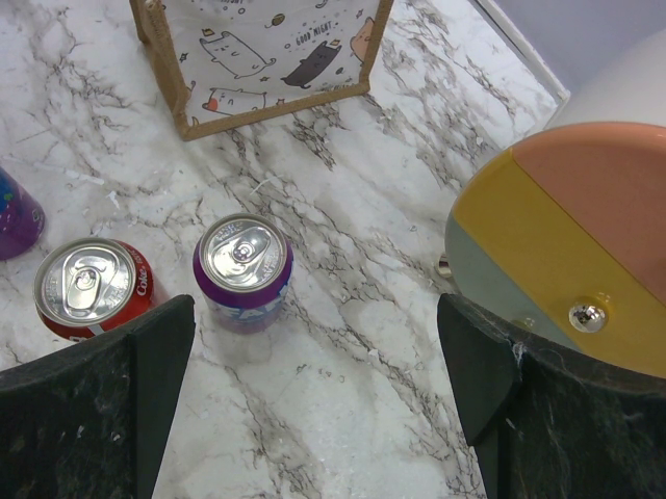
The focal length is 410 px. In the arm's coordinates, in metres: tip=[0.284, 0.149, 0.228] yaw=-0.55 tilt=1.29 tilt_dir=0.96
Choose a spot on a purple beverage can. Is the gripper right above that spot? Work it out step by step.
Purple beverage can: pixel (244, 255)
Going straight down, the gripper lands at: (276, 373)
Gap right in the picture ≈ -0.031 m
Gap up in the picture ≈ 0.058 m
Picture right, in the arm's axes = (cos(yaw), sin(yaw)) = (cos(-0.55), sin(-0.55)) = (0.853, -0.523)
Picture up, in the arm's axes = (-sin(yaw), cos(yaw)) = (0.523, 0.853)
Move = gap right × picture right + gap up × picture up = -0.031 × (0.853, -0.523) + 0.058 × (0.523, 0.853) = (0.004, 0.066) m
Goal = tip + move = (0.284, 0.149) + (0.004, 0.066) = (0.288, 0.215) m
Distance to move = √(0.004² + 0.066²) = 0.066 m
Lined up (within 0.02 m)? 0.066 ≥ 0.02, so no
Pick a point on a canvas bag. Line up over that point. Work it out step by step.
Canvas bag: pixel (234, 62)
Going straight down, the gripper lands at: (276, 373)
Gap right in the picture ≈ -0.052 m
Gap up in the picture ≈ 0.247 m
Picture right, in the arm's axes = (cos(yaw), sin(yaw)) = (cos(-0.55), sin(-0.55)) = (0.853, -0.523)
Picture up, in the arm's axes = (-sin(yaw), cos(yaw)) = (0.523, 0.853)
Move = gap right × picture right + gap up × picture up = -0.052 × (0.853, -0.523) + 0.247 × (0.523, 0.853) = (0.085, 0.238) m
Goal = tip + move = (0.284, 0.149) + (0.085, 0.238) = (0.369, 0.387) m
Distance to move = √(0.085² + 0.238²) = 0.253 m
Lined up already (within 0.02 m)? 0.253 ≥ 0.02, so no
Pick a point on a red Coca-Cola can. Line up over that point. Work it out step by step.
Red Coca-Cola can: pixel (94, 285)
Going straight down, the gripper lands at: (276, 373)
Gap right in the picture ≈ -0.114 m
Gap up in the picture ≈ 0.035 m
Picture right, in the arm's axes = (cos(yaw), sin(yaw)) = (cos(-0.55), sin(-0.55)) = (0.853, -0.523)
Picture up, in the arm's axes = (-sin(yaw), cos(yaw)) = (0.523, 0.853)
Move = gap right × picture right + gap up × picture up = -0.114 × (0.853, -0.523) + 0.035 × (0.523, 0.853) = (-0.079, 0.089) m
Goal = tip + move = (0.284, 0.149) + (-0.079, 0.089) = (0.205, 0.238) m
Distance to move = √((-0.079)² + 0.089²) = 0.119 m
Lined up already (within 0.02 m)? 0.119 ≥ 0.02, so no
